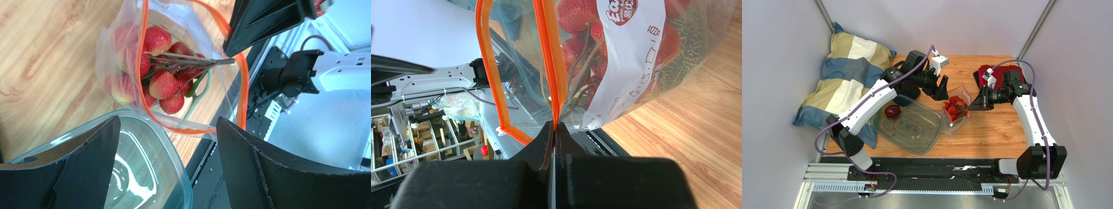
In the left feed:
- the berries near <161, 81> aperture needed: 1.4 in
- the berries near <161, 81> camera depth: 10.0 in
